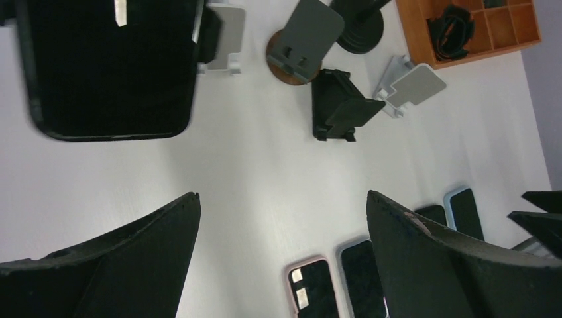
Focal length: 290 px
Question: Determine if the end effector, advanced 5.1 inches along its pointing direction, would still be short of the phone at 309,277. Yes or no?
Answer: No.

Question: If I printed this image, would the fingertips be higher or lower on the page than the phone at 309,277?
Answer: The fingertips are higher in the image.

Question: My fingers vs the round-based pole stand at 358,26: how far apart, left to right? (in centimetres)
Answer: Estimate: 13.2 centimetres right.

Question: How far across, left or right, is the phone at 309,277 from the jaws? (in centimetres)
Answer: Approximately 3.9 centimetres right.

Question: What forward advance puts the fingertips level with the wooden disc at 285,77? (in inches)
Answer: The wooden disc at 285,77: 11.9 inches.

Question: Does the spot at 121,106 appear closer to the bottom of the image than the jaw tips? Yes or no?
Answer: No.

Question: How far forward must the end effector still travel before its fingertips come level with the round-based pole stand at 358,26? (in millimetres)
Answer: Approximately 413 millimetres.

